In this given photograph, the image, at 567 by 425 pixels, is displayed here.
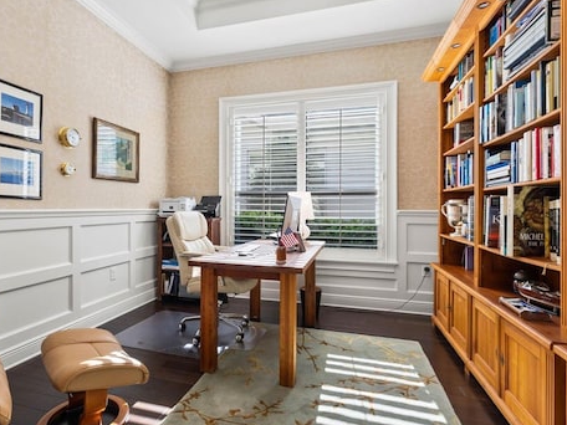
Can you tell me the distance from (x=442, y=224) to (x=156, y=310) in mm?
2944

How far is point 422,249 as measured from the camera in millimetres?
3845

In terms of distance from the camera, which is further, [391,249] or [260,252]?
[391,249]

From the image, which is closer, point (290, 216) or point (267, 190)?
point (290, 216)

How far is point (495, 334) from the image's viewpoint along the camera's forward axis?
6.66 feet

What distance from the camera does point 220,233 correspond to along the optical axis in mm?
4284

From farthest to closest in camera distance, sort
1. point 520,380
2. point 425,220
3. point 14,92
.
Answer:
point 425,220
point 14,92
point 520,380

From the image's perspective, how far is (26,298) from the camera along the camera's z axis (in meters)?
2.37

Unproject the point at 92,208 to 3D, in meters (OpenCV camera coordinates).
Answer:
(-1.78, -0.04, 3.04)

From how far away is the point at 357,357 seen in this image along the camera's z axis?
266 centimetres

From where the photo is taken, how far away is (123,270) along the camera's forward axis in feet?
11.3

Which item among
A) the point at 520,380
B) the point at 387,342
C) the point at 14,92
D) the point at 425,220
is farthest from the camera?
the point at 425,220

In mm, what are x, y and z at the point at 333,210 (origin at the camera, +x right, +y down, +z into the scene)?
(554, -23, 4085)

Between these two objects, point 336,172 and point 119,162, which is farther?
point 336,172

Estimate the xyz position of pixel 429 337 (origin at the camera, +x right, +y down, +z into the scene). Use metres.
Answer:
(1.23, 1.07, 3.14)

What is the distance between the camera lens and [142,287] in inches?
148

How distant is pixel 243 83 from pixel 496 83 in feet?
9.04

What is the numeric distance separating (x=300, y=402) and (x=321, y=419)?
184mm

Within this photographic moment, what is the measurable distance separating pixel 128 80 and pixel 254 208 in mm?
2011

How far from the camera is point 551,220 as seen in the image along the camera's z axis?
1.92 metres

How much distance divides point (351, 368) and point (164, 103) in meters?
3.64

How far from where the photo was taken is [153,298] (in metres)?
3.95

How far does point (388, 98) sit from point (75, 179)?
128 inches
